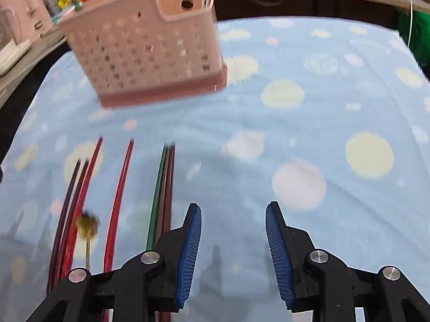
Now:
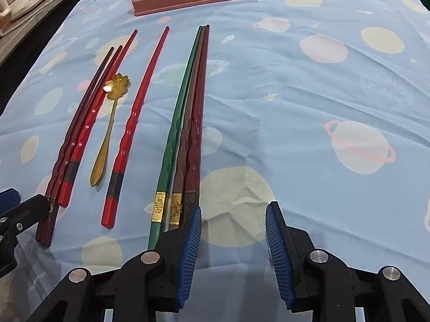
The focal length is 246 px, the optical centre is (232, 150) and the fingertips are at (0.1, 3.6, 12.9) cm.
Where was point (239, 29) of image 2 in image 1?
[207, 156]
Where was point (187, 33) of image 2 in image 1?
[153, 152]
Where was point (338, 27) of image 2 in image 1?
[320, 140]
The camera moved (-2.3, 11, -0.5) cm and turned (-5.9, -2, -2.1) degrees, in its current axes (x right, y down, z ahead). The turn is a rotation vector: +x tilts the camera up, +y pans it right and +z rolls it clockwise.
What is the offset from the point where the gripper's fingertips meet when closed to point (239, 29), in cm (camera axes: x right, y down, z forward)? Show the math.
Same point in image 1: (207, 156)
Lens distortion: too large to triangulate
Estimated depth ≈ 24.5 cm
Right of the camera ≈ 0.7 cm
Down from the camera ≈ -13.2 cm
Offset = (right, down, depth) - fingertips = (0.7, -13.2, 24.5) - (0.1, 3.6, 12.9) = (0.6, -16.8, 11.6) cm
Between the fingers? no
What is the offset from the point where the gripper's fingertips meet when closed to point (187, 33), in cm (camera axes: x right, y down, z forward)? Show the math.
Same point in image 1: (153, 152)
Lens distortion: too large to triangulate
Estimated depth ≈ 25.7 cm
Right of the camera ≈ -5.2 cm
Down from the camera ≈ -13.5 cm
Offset = (right, down, depth) - fingertips = (-5.2, -13.5, 25.7) - (0.1, 3.6, 12.9) = (-5.3, -17.1, 12.8) cm
Between the fingers? no
